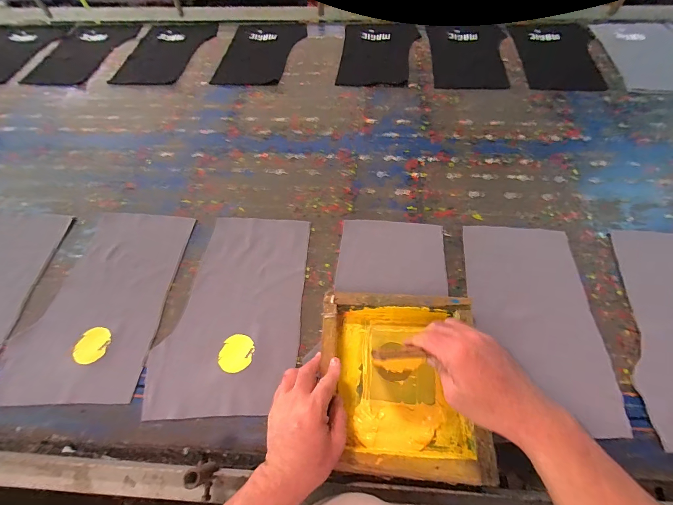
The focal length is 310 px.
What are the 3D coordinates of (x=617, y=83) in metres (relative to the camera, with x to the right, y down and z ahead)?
(0.746, -0.448, 0.811)

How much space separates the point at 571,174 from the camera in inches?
26.24

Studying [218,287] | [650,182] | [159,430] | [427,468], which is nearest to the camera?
[427,468]

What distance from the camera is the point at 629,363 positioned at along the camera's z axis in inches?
18.99

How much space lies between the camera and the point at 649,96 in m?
0.78

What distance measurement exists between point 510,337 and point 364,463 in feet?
1.02

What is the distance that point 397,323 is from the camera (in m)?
0.51

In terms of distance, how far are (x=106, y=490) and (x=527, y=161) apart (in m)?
0.97

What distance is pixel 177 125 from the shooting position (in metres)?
0.76

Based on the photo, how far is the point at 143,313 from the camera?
55.6cm

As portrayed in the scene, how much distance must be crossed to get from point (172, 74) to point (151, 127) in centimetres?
24.9

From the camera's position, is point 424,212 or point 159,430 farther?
point 424,212

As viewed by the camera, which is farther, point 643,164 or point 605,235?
point 643,164

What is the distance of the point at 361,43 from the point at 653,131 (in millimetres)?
787

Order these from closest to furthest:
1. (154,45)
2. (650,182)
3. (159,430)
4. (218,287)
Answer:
(159,430) → (218,287) → (650,182) → (154,45)

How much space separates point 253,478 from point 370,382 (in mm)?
204

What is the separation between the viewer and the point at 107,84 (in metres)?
0.88

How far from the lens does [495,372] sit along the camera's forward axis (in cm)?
31.4

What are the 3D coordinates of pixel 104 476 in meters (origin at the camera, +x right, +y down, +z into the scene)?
(-0.334, 0.323, 0.441)

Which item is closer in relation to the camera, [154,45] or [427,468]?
[427,468]

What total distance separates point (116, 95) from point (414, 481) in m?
1.10

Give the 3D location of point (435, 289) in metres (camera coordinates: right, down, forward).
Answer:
(0.177, 0.066, 0.550)

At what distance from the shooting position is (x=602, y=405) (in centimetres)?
45.3
